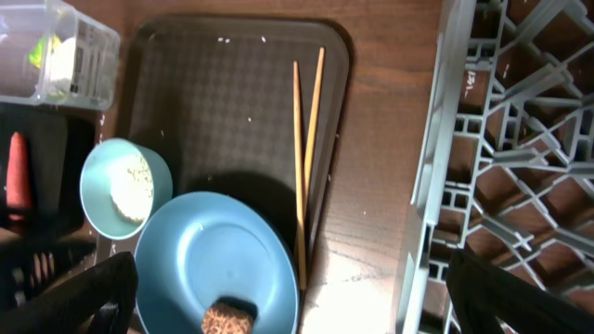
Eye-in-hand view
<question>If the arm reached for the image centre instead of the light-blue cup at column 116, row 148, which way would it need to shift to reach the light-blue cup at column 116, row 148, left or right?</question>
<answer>left</answer>
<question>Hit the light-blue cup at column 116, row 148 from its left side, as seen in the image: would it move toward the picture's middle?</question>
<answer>yes</answer>
